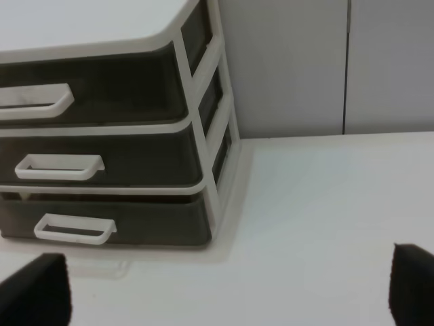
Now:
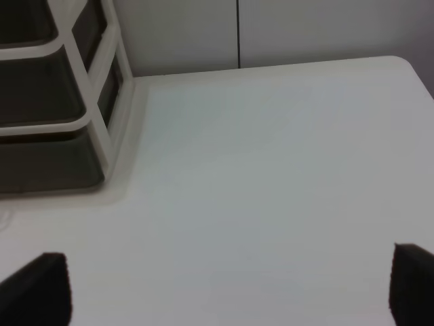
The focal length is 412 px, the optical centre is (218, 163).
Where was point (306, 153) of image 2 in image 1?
[416, 231]
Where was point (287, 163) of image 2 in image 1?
[395, 239]
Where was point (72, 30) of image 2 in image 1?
[198, 108]
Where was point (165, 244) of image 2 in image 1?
[267, 311]
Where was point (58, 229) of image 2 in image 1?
[169, 282]
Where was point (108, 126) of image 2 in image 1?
[217, 187]
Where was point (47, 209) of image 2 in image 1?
[160, 262]
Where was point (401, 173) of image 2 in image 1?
out of view
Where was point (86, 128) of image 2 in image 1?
[202, 192]
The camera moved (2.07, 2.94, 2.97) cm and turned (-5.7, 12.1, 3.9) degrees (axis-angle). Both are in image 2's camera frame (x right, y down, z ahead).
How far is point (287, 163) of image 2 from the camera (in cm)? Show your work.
In image 1: (395, 239)
Lens distortion: small
Corrected for the turn = (395, 239) rotated by (5.7, -12.1, -3.9) degrees = (301, 185)
Parallax in y = 185 − 163 = 22 px
Pixels from centre = 185 − 163 = 22 px
Depth = (focal length × move down − pixels from centre × move ahead) ÷ parallax = (412 × 2.94 − 22 × 2.97) ÷ 22 = (1211.28 − 65.34) ÷ 22 = 1145.94 ÷ 22 = 52.1 cm
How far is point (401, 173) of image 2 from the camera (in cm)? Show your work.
In image 1: out of view, so can't triangulate
Depth by eye ≈ 50.2 cm
